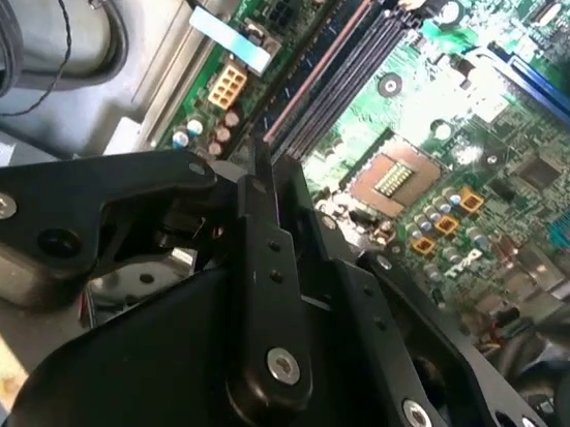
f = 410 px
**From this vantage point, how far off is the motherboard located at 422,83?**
The motherboard located at 422,83 sits about 7.7 in away.

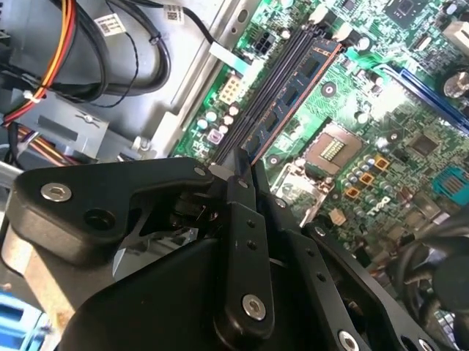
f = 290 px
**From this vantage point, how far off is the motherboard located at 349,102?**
The motherboard located at 349,102 sits about 9.3 in away.

